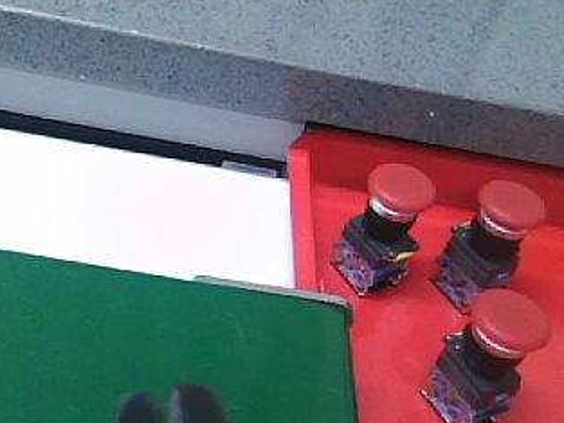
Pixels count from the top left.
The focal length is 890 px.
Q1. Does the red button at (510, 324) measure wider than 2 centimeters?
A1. yes

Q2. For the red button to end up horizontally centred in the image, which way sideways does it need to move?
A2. left

